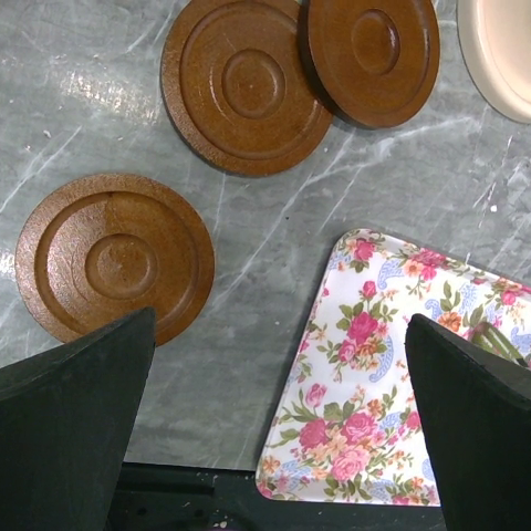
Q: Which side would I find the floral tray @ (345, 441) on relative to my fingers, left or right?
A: Hmm, right.
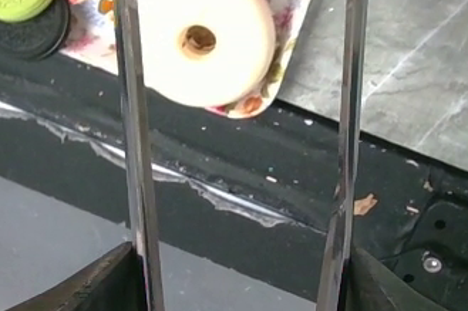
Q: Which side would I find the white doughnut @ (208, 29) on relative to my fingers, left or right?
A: Hmm, left.
